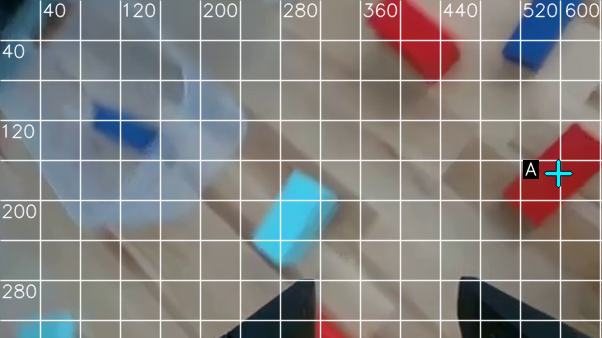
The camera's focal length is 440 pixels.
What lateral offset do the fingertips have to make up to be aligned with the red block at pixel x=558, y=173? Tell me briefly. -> Looks like 11.3 cm right.
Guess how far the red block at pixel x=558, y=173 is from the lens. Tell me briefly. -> Close to 26.1 cm.
